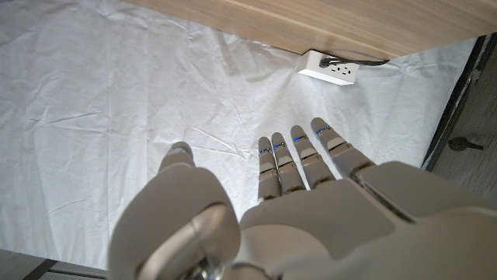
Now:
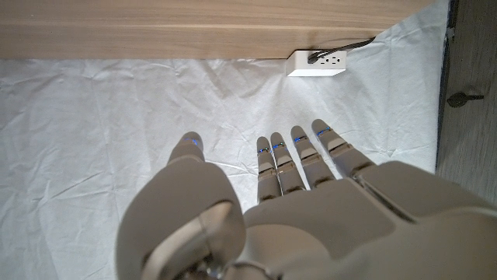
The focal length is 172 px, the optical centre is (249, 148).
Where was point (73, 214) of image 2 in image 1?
[66, 143]
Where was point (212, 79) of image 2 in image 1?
[223, 53]
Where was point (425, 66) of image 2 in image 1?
[429, 103]
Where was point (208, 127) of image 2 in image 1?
[209, 99]
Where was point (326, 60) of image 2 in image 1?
[337, 68]
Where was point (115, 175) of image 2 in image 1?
[112, 119]
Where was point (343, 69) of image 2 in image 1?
[351, 82]
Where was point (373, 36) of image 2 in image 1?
[388, 59]
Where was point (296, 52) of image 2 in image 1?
[310, 51]
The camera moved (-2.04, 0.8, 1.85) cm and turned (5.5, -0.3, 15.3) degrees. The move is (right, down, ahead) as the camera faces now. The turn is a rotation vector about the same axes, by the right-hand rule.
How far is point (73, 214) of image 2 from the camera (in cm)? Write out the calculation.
In image 1: (66, 143)
Lens distortion: small, but non-square pixels can throw off triangulation
Estimated depth ≈ 49.9 cm
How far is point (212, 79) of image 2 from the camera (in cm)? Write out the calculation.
In image 1: (223, 53)
Lens distortion: small, but non-square pixels can throw off triangulation
Estimated depth ≈ 48.9 cm
